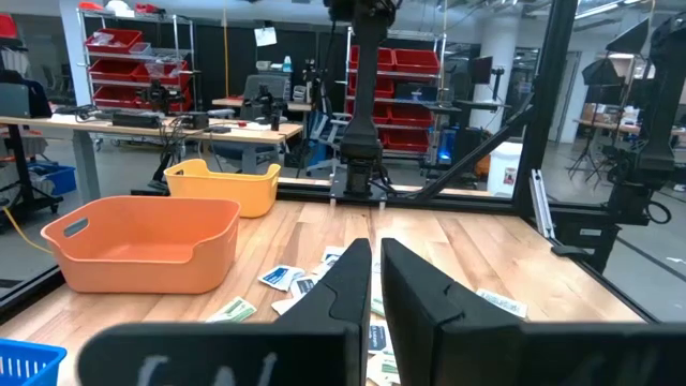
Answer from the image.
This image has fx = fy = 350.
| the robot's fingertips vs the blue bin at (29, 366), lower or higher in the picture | higher |
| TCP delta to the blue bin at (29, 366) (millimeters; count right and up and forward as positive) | [-245, -150, 100] |
